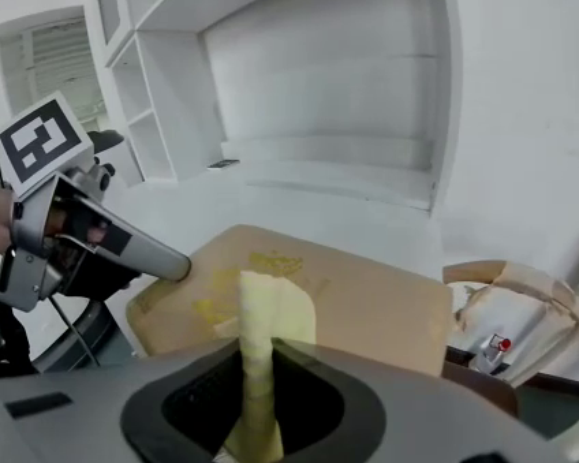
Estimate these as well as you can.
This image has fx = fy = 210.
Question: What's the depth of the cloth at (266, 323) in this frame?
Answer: Maybe 92 millimeters.

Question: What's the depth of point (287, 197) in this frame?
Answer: Maybe 411 millimeters.

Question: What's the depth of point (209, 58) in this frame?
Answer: Maybe 590 millimeters.

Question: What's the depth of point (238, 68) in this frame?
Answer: Maybe 574 millimeters.

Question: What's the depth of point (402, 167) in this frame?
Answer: Maybe 475 millimeters.

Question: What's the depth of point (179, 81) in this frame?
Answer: Maybe 530 millimeters.

